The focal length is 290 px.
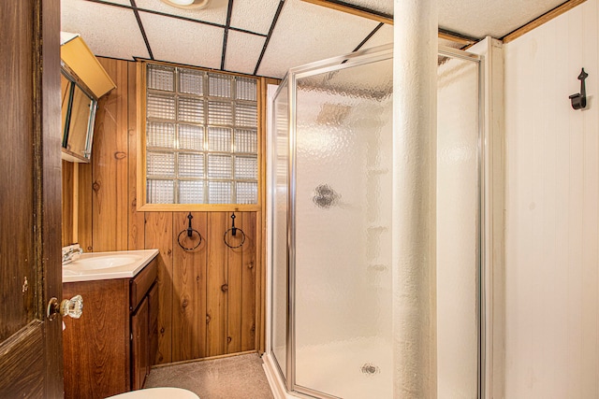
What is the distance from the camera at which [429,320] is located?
714mm

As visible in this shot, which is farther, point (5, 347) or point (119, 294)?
point (119, 294)

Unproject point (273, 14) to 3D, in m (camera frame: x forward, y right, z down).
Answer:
(1.46, -0.13, -0.95)

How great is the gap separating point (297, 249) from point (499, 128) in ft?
4.29

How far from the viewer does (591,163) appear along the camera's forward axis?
45.1 inches

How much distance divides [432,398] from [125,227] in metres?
2.05

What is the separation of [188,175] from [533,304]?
87.4 inches

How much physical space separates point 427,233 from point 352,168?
1057mm

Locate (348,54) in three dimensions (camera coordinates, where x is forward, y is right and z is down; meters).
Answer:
(1.55, 0.27, -0.79)

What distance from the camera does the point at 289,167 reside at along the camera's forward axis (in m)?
1.76

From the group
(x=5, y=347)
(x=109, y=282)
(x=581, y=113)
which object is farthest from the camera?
(x=109, y=282)

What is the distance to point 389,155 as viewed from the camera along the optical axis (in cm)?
166

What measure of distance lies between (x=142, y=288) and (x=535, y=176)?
213 cm

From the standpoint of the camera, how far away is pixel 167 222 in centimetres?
209

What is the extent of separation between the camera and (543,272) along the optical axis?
1.33m

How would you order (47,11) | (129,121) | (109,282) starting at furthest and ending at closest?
1. (129,121)
2. (109,282)
3. (47,11)

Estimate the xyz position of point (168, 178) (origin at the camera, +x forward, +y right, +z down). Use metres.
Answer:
(2.11, -0.96, -0.16)

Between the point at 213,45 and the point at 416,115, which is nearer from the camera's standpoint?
the point at 416,115

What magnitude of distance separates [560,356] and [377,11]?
179 centimetres

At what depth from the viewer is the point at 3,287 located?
46 centimetres

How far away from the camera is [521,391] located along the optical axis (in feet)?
4.63

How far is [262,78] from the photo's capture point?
2.25m

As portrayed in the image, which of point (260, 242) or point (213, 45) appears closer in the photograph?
point (213, 45)
